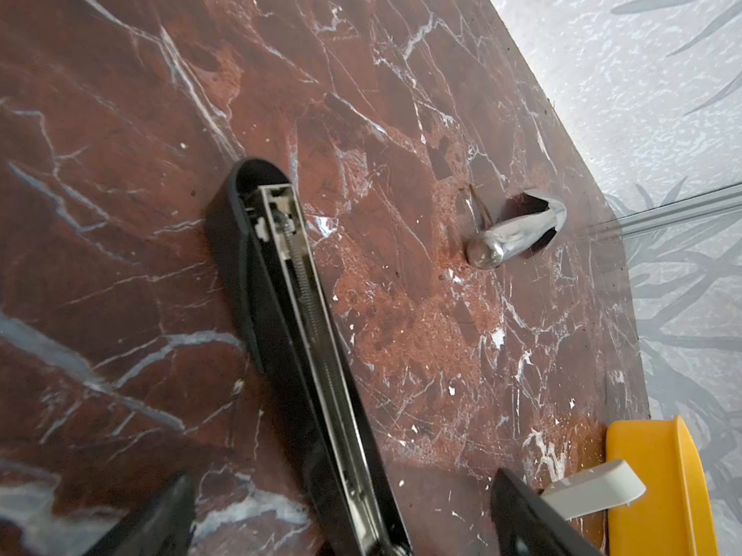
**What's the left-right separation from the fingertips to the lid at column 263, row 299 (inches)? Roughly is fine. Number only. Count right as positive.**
-1

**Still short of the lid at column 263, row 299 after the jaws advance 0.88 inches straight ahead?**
yep

